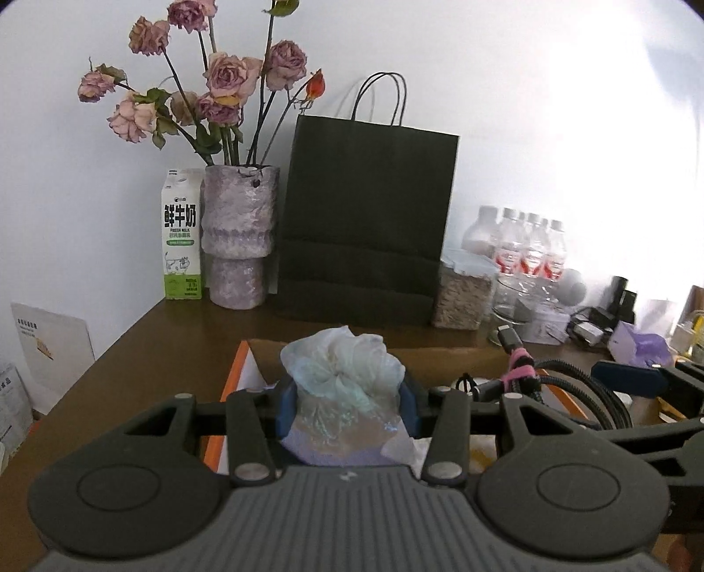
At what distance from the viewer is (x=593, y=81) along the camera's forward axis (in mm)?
468

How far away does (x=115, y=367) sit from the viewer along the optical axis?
0.34m

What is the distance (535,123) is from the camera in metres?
0.52

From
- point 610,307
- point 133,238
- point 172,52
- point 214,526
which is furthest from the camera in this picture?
point 610,307

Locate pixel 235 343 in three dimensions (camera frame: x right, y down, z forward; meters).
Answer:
(-0.163, 0.071, 0.449)

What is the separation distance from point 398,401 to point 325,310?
1.372 ft

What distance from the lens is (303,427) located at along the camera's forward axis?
0.13 meters

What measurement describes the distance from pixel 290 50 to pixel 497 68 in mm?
413

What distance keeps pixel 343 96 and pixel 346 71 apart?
0.166 ft

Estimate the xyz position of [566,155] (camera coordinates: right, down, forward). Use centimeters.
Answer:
(46.2, -29.6, 54.2)

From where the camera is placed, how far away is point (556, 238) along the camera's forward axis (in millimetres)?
575

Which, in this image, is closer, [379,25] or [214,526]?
[214,526]

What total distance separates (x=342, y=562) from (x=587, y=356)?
0.67 meters

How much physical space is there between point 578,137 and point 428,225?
44.8cm

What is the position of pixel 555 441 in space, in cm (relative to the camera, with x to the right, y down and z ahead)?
(4.9, 3.5, 6.1)

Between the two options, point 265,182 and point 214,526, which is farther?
point 265,182

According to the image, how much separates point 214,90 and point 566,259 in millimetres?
748

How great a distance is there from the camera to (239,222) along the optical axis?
47.8cm

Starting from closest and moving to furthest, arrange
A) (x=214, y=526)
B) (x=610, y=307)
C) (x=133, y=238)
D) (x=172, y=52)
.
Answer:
1. (x=214, y=526)
2. (x=172, y=52)
3. (x=133, y=238)
4. (x=610, y=307)

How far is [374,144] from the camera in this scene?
458 mm

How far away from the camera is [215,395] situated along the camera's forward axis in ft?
1.11

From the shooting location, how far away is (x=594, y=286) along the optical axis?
0.65 metres

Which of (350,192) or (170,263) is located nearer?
(350,192)
